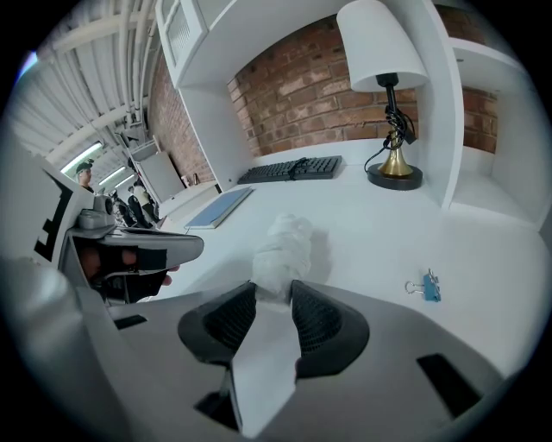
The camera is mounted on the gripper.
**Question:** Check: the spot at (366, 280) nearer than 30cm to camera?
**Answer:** yep

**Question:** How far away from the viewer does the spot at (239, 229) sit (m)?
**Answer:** 0.261m

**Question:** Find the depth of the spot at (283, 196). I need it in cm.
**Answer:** 32.8cm

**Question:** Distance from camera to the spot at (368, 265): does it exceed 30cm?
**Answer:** nope

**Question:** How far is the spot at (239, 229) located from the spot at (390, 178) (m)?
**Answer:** 0.327m

